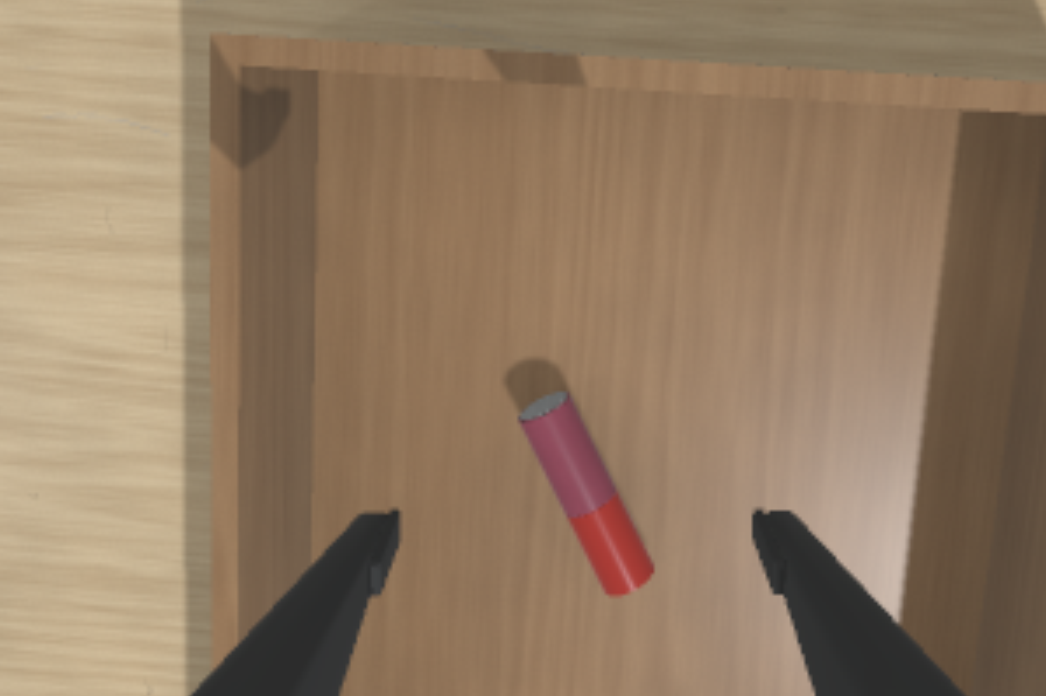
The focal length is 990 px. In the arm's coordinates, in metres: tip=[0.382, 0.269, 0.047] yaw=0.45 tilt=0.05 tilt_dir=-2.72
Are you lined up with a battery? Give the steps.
Battery: pixel (585, 494)
Where the gripper would land: (598, 333)
Gap right in the image ≈ -0.003 m
Gap up in the image ≈ -0.036 m
Image right, in the arm's axes = (cos(yaw), sin(yaw)) = (cos(0.45), sin(0.45)) = (0.900, 0.435)
Image up, in the arm's axes = (-sin(yaw), cos(yaw)) = (-0.435, 0.900)
Move = gap right × image right + gap up × image up = -0.003 × (0.900, 0.435) + (-0.036) × (-0.435, 0.900) = (0.013, -0.034) m
New position = tip + move = (0.382, 0.269) + (0.013, -0.034) = (0.395, 0.235) m
Distance to move = √(0.013² + (-0.034)²) = 0.036 m
Lined up (within 0.02 m)? 0.036 ≥ 0.02, so no
